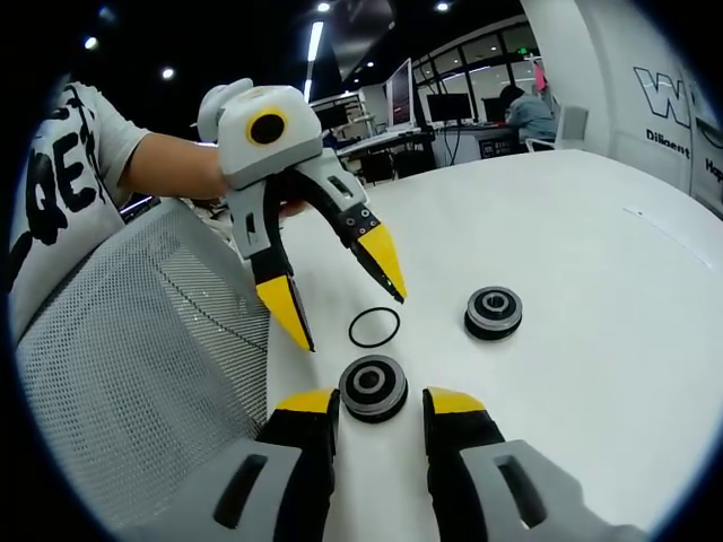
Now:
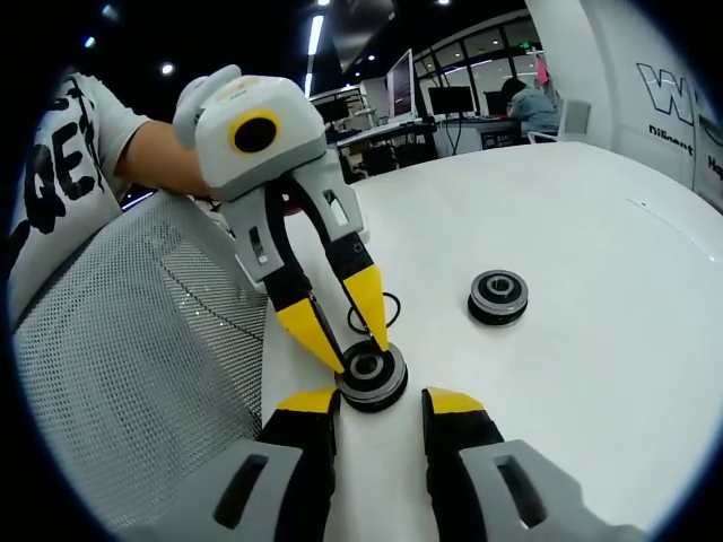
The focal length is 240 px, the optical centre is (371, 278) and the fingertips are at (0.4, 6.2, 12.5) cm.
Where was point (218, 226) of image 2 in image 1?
[218, 234]
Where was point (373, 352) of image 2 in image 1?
[375, 367]
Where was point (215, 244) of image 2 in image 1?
[215, 253]
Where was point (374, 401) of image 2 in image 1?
[376, 413]
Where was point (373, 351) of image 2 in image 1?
[375, 366]
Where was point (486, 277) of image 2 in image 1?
[482, 294]
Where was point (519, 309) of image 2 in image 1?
[513, 325]
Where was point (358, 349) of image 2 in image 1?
[361, 364]
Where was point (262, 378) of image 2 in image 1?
[267, 389]
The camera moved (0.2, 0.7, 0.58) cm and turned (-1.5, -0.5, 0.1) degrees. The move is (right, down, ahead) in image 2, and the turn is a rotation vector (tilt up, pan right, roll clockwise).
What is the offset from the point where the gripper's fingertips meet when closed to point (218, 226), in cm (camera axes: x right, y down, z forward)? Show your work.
In image 1: (218, 234)
Lens distortion: too large to triangulate
Depth ≈ 25.2 cm
Right of the camera ≈ -19.2 cm
Down from the camera ≈ -6.5 cm
From the fingertips = (right, down, depth) − fingertips = (-19.2, -6.5, 25.2) − (0.4, 6.2, 12.5) = (-19.6, -12.7, 12.7) cm
Between the fingers? no
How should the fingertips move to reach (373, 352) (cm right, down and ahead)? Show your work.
In image 1: (375, 367)
Lens distortion: small
With the camera's turn undone = (375, 367) rotated by (1.5, 0.5, -0.1) degrees = (377, 360)
Disparity in y = 360 − 352 = 8 px, too small to triangulate
Depth ≈ 13.2 cm
Right of the camera ≈ 0.1 cm
Down from the camera ≈ 4.3 cm
From the fingertips = (right, down, depth) − fingertips = (0.1, 4.3, 13.2) − (0.4, 6.2, 12.5) = (-0.3, -1.9, 0.7) cm
Between the fingers? no
